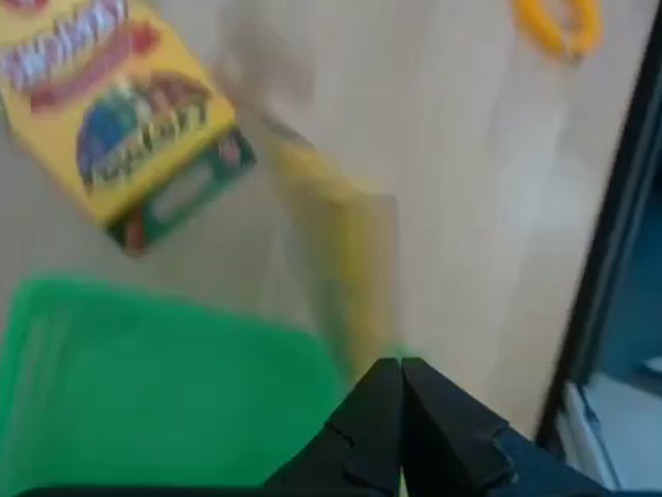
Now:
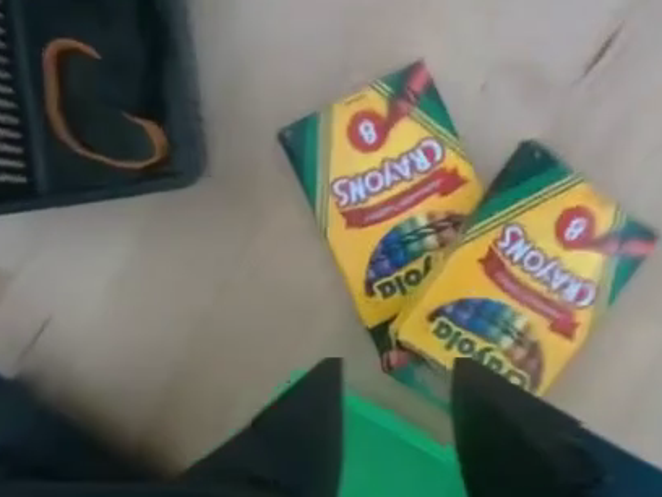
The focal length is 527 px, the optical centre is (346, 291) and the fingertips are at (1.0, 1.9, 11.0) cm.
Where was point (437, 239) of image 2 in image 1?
[148, 106]
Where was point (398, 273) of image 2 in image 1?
[115, 153]
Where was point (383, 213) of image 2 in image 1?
[76, 86]
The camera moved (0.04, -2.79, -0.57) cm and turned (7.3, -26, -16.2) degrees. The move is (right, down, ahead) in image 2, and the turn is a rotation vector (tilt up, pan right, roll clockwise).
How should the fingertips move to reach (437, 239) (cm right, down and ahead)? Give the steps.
In image 1: (148, 106)
Lens distortion: small
Without the rotation = (148, 106) rotated by (-7.3, 26, 16.2) degrees = (441, 173)
Shift in y = 173 - 239 = -66 px
Pixels from centre = 173 - 291 = -118 px
Depth = (focal length · move down - pixels from centre · move ahead) / shift = (527 · (-2.79) - (-118) · (-0.57)) / (-66) = (-1470.33 - 67.26) / (-66) = -1537.59 / (-66) = 23.3 cm
Right of the camera = (x - centre x) · depth / focal length = (437 - 346) · 23.3 / 527 = 4.0 cm
Down from the camera = (y - centre y) · depth / focal length = (239 - 291) · 23.3 / 527 = -2.3 cm
Offset = (right, down, depth) - fingertips = (4.0, -2.3, 23.3) - (1.0, 1.9, 11.0) = (3.0, -4.2, 12.3) cm
If I closed now, would that point be between the fingertips? no
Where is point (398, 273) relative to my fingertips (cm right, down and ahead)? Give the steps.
In image 1: (115, 153)
Lens distortion: small
Without the rotation = (115, 153) rotated by (-7.3, 26, 16.2) degrees = (401, 209)
Shift in y = 209 - 273 = -64 px
Pixels from centre = 209 - 291 = -82 px
Depth = (focal length · move down - pixels from centre · move ahead) / shift = (527 · (-2.79) - (-82) · (-0.57)) / (-64) = (-1470.33 - 46.74) / (-64) = -1517.07 / (-64) = 23.7 cm
Right of the camera = (x - centre x) · depth / focal length = (398 - 346) · 23.7 / 527 = 2.3 cm
Down from the camera = (y - centre y) · depth / focal length = (273 - 291) · 23.7 / 527 = -0.8 cm
Offset = (right, down, depth) - fingertips = (2.3, -0.8, 23.7) - (1.0, 1.9, 11.0) = (1.3, -2.7, 12.7) cm
If I closed now, would that point be between the fingertips? no
